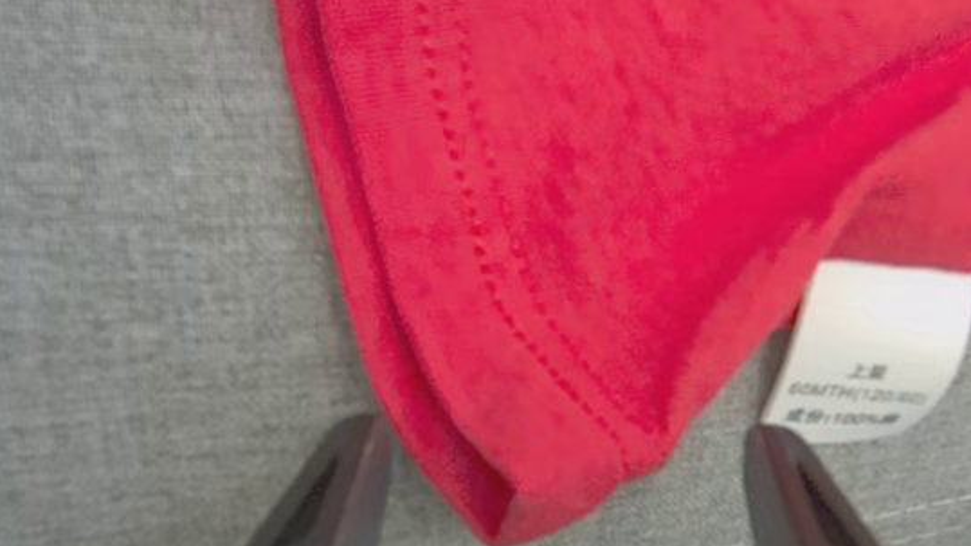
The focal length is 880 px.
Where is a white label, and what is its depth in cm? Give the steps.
Position in the image: (874, 341)
Opposite edges: (840, 444), (906, 267)
Size in the image = sqrt((906 - 840)^2 + (444 - 267)^2) = 189 px
Physical size ≈ 2.8 cm
Distance from the camera = focal length * physical size / size in the image = 880 * 2.8 / 189 = 13.0 cm
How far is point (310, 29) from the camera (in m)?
0.097
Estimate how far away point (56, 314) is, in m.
0.092
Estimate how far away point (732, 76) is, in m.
0.114
